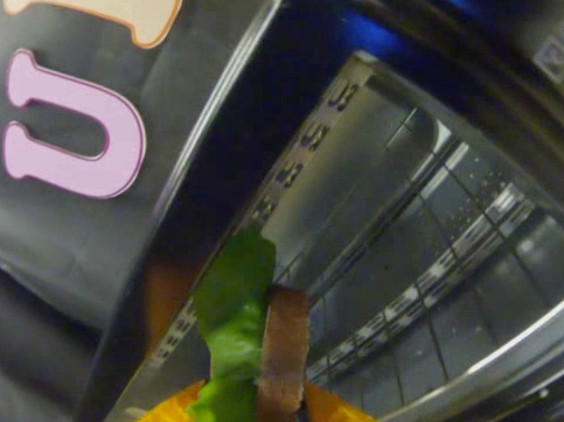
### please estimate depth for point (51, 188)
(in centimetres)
64.9

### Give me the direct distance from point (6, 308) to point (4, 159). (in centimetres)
41.3

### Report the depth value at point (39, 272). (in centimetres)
76.3

